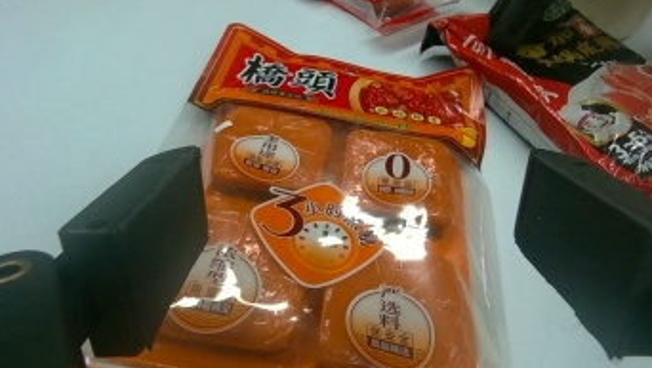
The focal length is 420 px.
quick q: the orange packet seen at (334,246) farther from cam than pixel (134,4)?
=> No
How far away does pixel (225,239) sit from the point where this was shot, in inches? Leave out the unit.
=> 6.7
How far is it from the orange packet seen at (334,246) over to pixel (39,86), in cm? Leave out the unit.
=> 22.5
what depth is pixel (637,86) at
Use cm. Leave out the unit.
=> 26.0
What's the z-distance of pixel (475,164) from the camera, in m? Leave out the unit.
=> 0.247
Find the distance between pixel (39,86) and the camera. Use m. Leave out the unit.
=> 0.267
